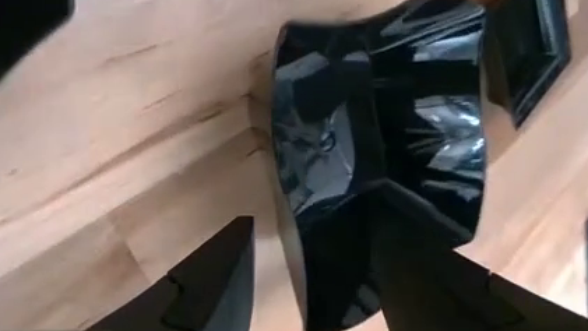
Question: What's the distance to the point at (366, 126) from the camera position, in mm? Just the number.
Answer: 112

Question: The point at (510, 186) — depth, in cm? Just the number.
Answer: 25.7

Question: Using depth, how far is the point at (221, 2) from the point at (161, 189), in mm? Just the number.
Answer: 55

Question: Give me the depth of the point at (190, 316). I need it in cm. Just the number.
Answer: 6.1

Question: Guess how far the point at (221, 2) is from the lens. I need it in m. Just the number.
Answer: 0.124

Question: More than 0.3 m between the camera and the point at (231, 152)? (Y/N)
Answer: N

